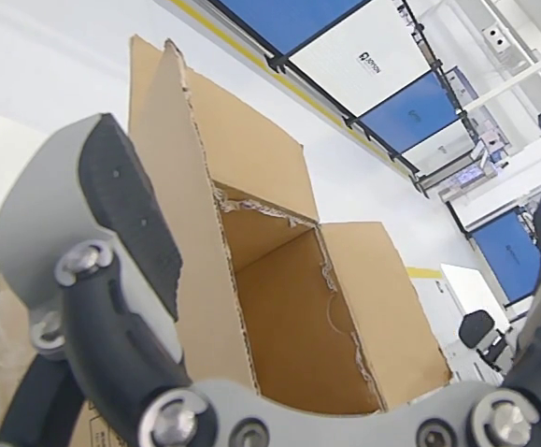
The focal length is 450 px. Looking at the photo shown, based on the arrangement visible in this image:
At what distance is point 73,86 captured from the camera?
60.96 inches

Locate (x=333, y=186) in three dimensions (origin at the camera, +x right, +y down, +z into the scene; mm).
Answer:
(468, -268, 3350)

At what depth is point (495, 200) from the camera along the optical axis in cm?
694.4

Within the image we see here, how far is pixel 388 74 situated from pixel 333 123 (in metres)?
0.71

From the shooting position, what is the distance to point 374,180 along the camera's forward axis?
173.85 inches

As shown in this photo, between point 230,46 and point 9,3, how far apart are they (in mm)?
1637

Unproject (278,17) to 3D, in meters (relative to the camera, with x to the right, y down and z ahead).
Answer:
(0.039, -1.438, 2.976)

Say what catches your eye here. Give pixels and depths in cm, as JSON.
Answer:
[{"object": "box", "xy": [296, 287], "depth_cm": 59.3}]

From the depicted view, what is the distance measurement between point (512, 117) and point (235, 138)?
9150 millimetres

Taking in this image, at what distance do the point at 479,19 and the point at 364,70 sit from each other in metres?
6.37

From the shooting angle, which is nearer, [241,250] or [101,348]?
[101,348]

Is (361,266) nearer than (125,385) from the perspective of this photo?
No

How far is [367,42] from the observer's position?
348.6 cm

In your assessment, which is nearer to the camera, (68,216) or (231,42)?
(68,216)

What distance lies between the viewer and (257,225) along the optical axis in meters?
0.54

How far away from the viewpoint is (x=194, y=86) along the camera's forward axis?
461mm

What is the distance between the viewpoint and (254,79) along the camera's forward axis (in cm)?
300.2

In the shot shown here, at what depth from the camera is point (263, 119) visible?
0.57 metres
